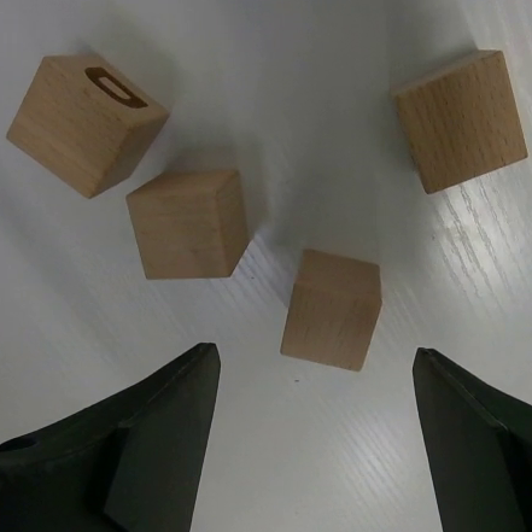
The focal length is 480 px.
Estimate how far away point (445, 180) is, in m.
0.14
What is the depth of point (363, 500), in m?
0.24
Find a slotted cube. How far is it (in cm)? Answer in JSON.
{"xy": [87, 107], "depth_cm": 13.5}
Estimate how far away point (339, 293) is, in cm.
15.6
